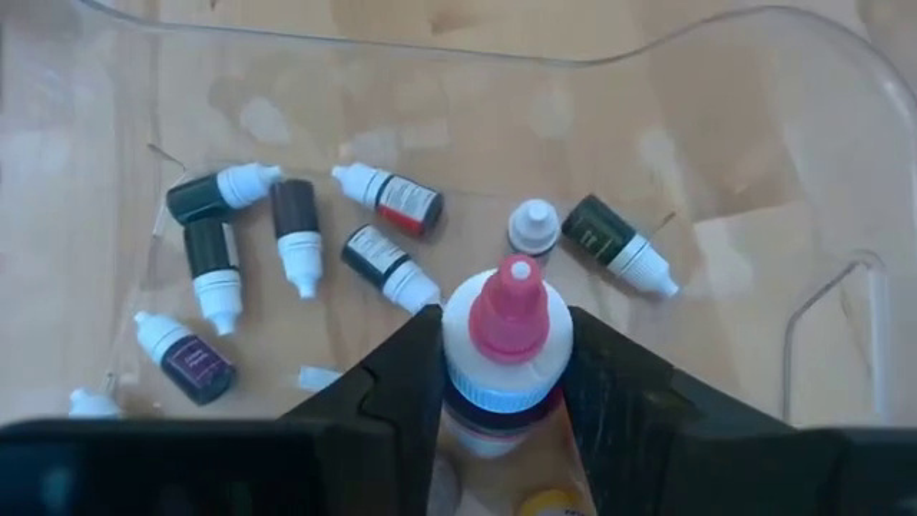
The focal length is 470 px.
Splitting the image with a vertical line between the white cylinder @ x=218, y=285 and the small food coloring bottle @ x=406, y=202, is the small food coloring bottle @ x=406, y=202 in the right or left part?
a: right
b: left
a: right
Sweeping across the picture rightward, which of the white cylinder @ x=218, y=285 or the small food coloring bottle @ x=406, y=202 gets touched last?
a: the white cylinder
b: the small food coloring bottle
b: the small food coloring bottle
Turn the image a quarter turn counterclockwise. Which of the white cylinder @ x=218, y=285 or the small food coloring bottle @ x=406, y=202 would then be further left?
a: the small food coloring bottle
b: the white cylinder
a: the small food coloring bottle
